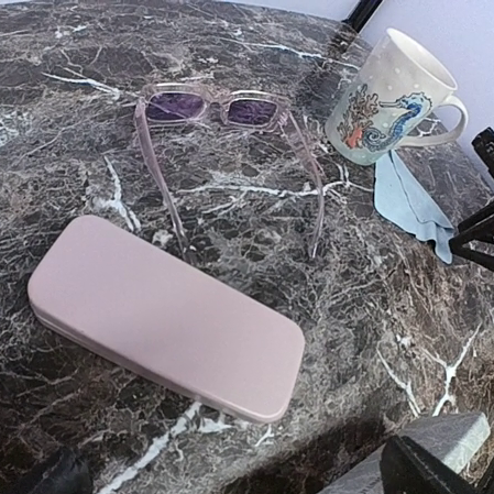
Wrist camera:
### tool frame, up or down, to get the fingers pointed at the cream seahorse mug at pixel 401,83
Up

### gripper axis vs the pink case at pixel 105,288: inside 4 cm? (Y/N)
N

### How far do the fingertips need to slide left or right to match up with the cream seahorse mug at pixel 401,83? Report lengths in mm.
Right: 156 mm

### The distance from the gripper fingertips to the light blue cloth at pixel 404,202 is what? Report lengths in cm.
39.0 cm

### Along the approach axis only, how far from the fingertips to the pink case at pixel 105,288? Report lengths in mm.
113 mm

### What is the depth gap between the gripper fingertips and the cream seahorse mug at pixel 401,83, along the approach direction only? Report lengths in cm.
28.1 cm

